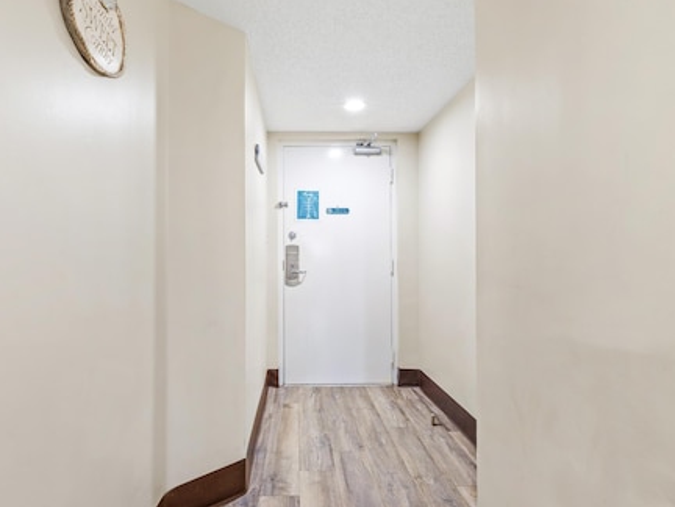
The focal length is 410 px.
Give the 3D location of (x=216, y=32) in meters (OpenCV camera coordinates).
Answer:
(-0.59, -1.07, 1.96)

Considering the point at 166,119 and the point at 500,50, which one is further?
the point at 166,119

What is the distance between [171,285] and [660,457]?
5.33 feet

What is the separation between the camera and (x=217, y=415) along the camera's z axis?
1.85 m

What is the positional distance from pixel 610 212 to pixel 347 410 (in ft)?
8.79

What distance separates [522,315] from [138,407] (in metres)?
1.32

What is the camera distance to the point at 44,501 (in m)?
0.85

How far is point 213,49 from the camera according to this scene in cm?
194

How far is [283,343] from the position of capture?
12.0 feet

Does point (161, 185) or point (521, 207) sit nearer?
point (521, 207)

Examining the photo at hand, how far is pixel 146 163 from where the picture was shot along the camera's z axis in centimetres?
152

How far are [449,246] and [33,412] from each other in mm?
2765

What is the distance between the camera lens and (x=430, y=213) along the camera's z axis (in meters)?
3.54

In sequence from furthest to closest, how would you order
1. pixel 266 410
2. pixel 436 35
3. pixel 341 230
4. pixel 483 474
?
pixel 341 230 → pixel 266 410 → pixel 436 35 → pixel 483 474

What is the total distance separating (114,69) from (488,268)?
1312 millimetres

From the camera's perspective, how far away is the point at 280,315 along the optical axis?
3.66m

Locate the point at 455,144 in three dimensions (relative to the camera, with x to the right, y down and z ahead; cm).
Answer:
(83, -77, 302)

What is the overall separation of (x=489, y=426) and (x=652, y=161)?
0.93 m

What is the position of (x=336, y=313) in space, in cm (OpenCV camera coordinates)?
(-2, 56, 375)

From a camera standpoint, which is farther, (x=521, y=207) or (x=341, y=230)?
(x=341, y=230)

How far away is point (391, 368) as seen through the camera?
381 cm

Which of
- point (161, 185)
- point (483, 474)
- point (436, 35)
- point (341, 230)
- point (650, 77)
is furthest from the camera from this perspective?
point (341, 230)

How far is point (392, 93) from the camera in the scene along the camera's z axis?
2926 millimetres
